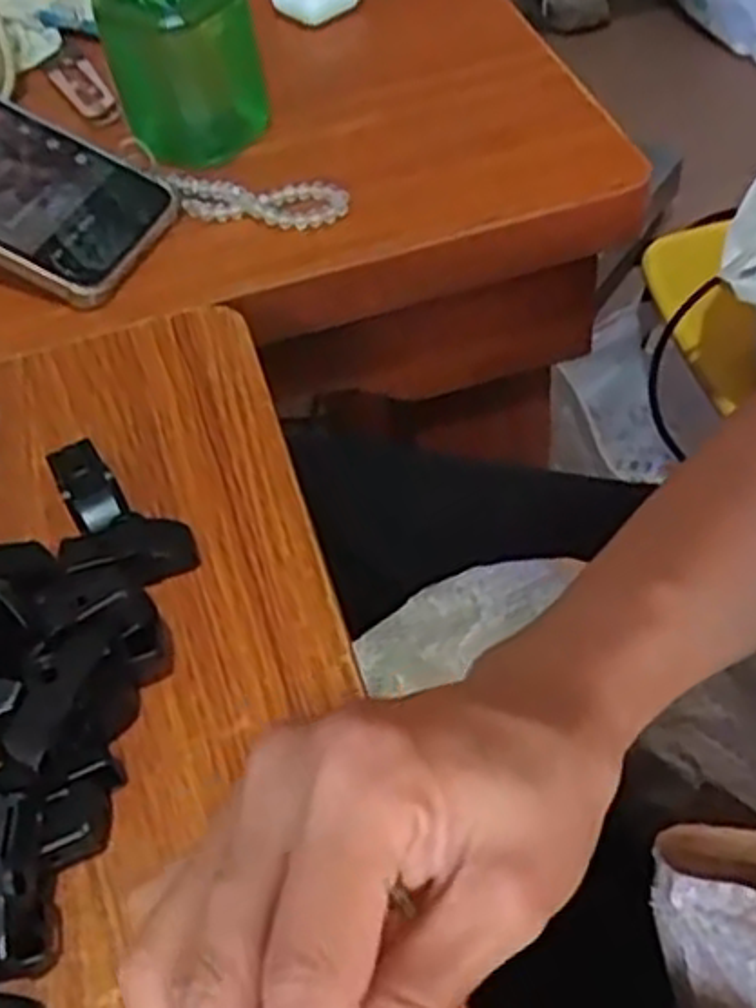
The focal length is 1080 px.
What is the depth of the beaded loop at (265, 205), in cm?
50.7
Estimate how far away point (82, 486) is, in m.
0.386
